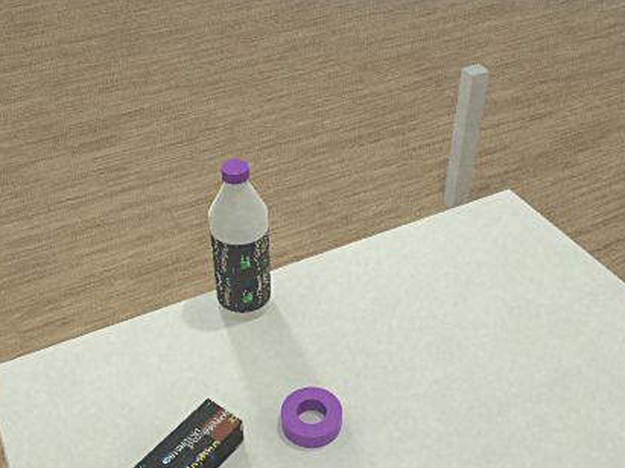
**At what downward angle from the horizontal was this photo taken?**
39 degrees

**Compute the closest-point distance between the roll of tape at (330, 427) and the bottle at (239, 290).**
13.5 cm

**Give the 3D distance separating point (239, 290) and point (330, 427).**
20.2 cm

